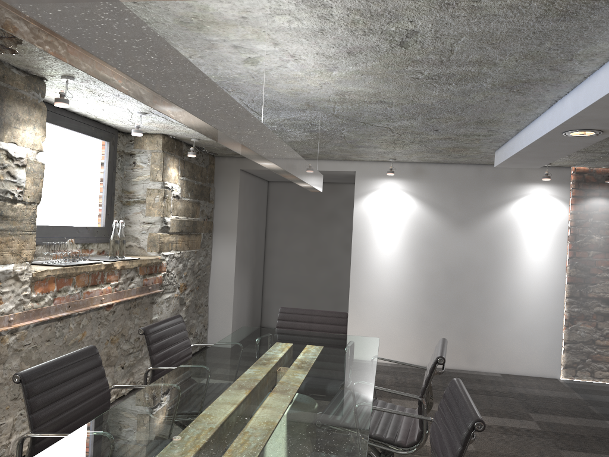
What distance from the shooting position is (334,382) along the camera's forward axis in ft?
7.67

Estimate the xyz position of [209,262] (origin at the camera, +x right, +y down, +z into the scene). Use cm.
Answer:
(-106, 38, 587)

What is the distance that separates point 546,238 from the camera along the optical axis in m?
5.38

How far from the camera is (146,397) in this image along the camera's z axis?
201 centimetres

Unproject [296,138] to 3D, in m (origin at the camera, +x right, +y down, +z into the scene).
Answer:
(-0.07, -0.77, 4.52)

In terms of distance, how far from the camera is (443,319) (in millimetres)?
5532

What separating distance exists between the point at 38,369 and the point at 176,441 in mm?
642

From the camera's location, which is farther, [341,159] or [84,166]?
[341,159]

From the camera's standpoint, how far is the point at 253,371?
244 cm

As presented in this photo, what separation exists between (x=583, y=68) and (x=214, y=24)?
160 cm

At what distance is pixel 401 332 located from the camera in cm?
561

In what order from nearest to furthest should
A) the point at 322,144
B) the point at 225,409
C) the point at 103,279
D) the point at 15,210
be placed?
the point at 225,409 < the point at 15,210 < the point at 103,279 < the point at 322,144

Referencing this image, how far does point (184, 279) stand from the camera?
5.20m

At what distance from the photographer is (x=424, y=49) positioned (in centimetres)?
219

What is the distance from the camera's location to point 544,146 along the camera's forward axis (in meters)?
3.52

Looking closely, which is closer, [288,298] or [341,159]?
[341,159]

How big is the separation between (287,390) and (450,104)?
1.89 m

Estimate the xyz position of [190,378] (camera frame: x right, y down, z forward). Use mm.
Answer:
(-493, 648, 2285)

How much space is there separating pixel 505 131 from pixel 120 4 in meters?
3.39

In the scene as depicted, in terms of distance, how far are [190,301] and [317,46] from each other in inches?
144

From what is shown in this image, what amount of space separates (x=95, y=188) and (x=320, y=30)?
2.87m

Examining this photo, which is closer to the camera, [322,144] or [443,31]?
[443,31]

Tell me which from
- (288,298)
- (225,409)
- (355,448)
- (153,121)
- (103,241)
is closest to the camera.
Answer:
(355,448)
